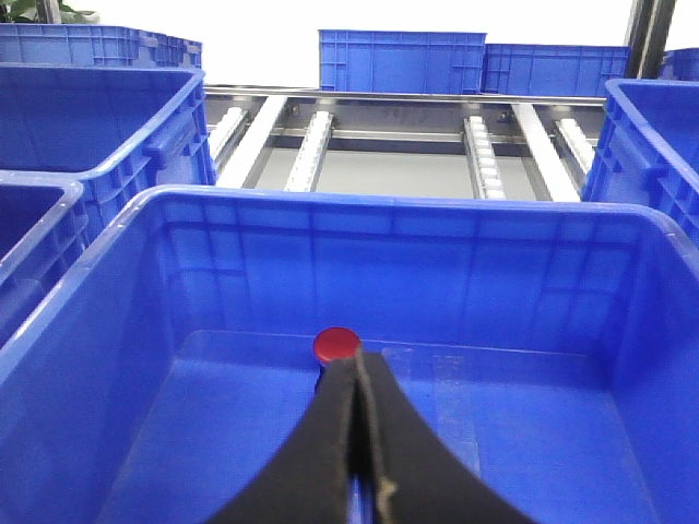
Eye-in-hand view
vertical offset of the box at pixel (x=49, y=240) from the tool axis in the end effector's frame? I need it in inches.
Move the gripper 2.6 inches down.
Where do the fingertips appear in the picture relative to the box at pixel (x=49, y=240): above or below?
In the picture, the fingertips are below the box at pixel (x=49, y=240).
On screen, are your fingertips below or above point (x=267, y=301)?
The fingertips appear below point (x=267, y=301) in the picture.
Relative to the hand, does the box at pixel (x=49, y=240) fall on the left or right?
That's left.
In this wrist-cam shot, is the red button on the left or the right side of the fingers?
Left!
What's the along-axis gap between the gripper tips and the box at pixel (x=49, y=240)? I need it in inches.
The box at pixel (x=49, y=240) is 11.3 inches ahead.
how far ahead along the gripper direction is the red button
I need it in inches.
11.0 inches along the approach axis.
